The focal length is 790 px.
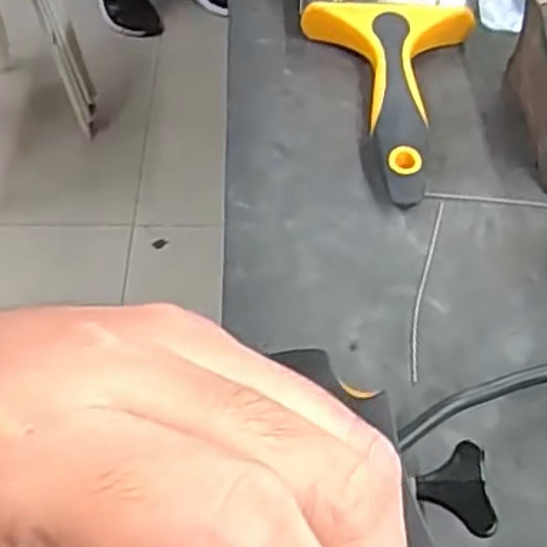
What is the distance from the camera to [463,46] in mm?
468

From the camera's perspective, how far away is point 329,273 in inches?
14.01

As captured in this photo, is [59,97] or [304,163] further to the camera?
[59,97]

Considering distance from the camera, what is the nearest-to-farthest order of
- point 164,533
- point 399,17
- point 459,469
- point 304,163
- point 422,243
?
1. point 164,533
2. point 459,469
3. point 422,243
4. point 304,163
5. point 399,17

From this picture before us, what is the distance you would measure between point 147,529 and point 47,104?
1.713m

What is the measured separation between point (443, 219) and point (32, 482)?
0.280 meters

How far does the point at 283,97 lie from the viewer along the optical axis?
1.433 ft

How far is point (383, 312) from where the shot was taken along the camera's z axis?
0.342 meters

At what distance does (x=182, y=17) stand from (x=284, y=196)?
1566 mm

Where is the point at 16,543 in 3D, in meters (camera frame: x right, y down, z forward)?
(-0.044, 0.046, 0.136)

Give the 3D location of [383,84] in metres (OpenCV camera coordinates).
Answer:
(0.059, -0.101, 0.424)

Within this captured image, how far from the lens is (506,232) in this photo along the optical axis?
14.69 inches

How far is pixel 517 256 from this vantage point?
36.2 cm

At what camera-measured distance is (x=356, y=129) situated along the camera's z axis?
417 millimetres

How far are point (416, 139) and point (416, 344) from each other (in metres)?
0.117

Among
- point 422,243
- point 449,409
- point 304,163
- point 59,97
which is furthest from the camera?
point 59,97

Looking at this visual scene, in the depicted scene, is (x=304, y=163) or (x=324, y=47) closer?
(x=304, y=163)

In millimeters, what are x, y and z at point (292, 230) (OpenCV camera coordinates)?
(9, -20, 372)

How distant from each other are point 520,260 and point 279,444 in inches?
9.86

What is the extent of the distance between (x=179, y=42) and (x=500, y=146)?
4.768 feet

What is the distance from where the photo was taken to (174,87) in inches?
69.49

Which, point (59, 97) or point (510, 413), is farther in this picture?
point (59, 97)

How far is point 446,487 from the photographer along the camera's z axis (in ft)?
0.848
